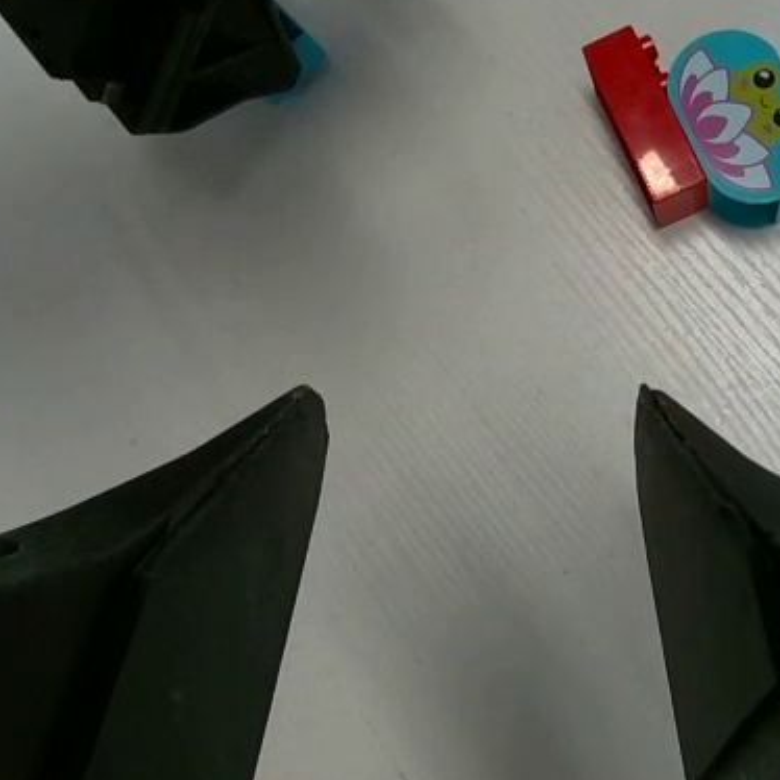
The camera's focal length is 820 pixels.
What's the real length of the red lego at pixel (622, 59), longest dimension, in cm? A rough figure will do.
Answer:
7
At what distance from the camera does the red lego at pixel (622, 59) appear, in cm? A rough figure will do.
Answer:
28
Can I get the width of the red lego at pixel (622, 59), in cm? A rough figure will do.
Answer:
2
